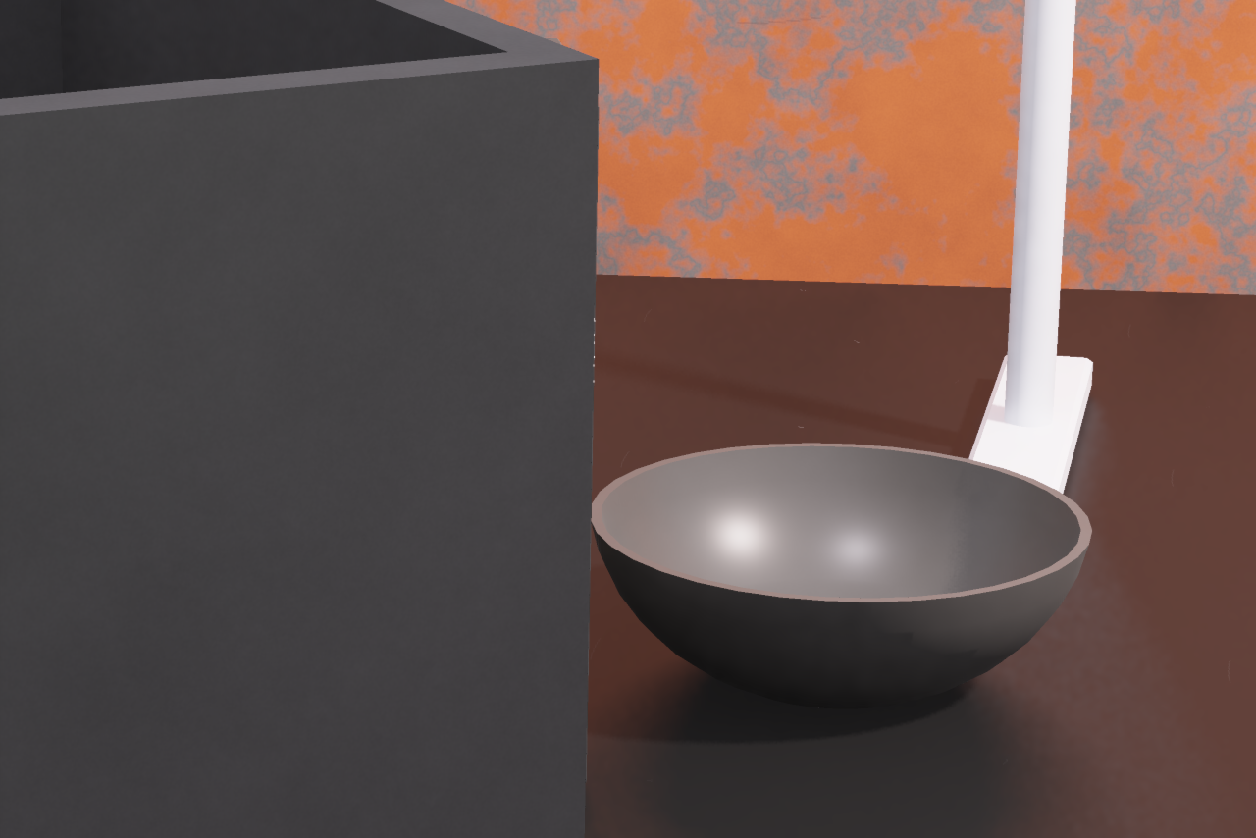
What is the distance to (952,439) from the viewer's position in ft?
4.12

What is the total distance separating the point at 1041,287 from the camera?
1.22 m

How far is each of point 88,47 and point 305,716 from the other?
250mm

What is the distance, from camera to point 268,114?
0.71 meters

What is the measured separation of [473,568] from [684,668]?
0.30m

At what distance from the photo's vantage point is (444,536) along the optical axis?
75.2 centimetres

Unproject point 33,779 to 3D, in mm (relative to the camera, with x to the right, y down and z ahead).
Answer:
(-111, 68, 720)

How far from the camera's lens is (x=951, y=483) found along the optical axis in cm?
108.8

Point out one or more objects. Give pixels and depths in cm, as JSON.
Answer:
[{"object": "bowl", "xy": [839, 550], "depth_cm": 109.2}]

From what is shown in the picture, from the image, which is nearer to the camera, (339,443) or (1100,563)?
(339,443)

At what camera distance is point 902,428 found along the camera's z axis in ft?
4.15

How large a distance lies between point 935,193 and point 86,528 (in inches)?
29.87

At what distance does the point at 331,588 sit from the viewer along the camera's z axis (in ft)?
2.43

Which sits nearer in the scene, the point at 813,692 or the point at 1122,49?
the point at 813,692

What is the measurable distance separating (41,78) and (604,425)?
35.1 cm

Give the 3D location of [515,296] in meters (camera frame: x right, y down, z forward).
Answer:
(-0.022, -0.024, 0.745)

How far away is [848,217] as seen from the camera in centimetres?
143.6
